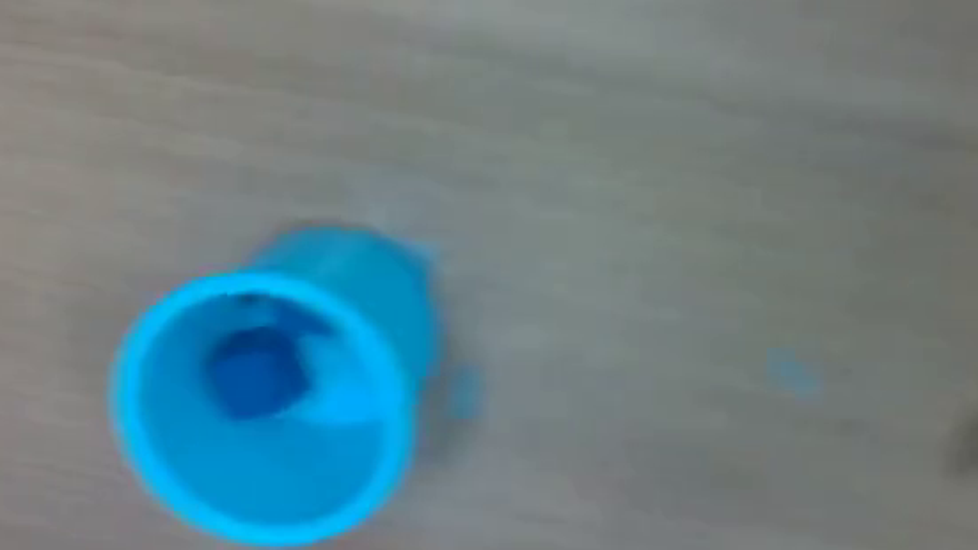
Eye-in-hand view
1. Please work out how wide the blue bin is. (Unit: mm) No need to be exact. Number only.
116
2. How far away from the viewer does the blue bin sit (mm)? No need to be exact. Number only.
400
